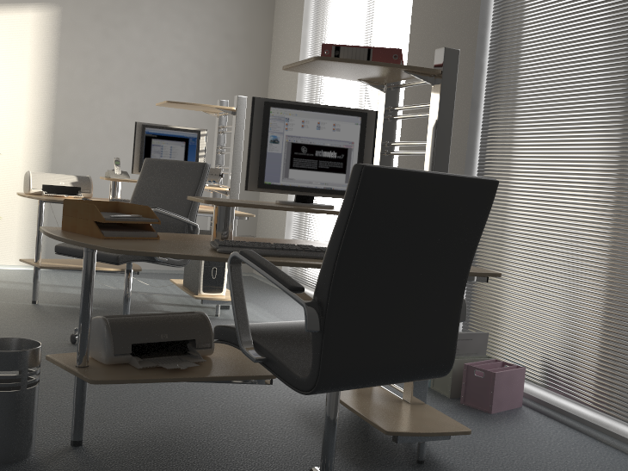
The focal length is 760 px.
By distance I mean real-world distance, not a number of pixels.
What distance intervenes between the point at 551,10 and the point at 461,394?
1965 millimetres

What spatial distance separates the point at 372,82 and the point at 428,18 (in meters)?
1.62

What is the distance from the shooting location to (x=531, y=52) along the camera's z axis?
392 cm

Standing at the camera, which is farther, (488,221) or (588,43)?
(488,221)

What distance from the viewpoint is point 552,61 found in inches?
148

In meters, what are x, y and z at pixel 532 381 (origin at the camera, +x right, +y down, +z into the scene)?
(1.09, 0.73, 3.78)

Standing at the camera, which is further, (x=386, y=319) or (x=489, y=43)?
(x=489, y=43)

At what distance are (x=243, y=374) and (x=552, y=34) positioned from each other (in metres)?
2.32

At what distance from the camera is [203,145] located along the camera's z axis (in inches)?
225

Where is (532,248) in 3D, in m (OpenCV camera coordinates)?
(1.11, 0.07, 3.82)

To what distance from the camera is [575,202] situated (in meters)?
3.55

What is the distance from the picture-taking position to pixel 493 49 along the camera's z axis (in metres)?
4.23

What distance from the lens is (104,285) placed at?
20.7ft

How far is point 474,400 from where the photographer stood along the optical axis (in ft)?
11.7

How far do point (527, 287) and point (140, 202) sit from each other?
89.2 inches

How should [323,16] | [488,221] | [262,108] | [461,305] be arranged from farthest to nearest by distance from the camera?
[323,16]
[488,221]
[262,108]
[461,305]

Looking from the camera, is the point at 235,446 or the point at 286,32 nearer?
the point at 235,446

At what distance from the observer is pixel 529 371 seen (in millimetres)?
3805

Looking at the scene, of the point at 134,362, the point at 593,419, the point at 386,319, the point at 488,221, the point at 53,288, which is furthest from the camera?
the point at 53,288

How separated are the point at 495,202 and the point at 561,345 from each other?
91cm

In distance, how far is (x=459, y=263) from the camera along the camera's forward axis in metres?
2.11

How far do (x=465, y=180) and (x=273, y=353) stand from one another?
0.70 m

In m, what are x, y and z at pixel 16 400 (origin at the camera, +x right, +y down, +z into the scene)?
(-0.96, 0.53, 2.53)
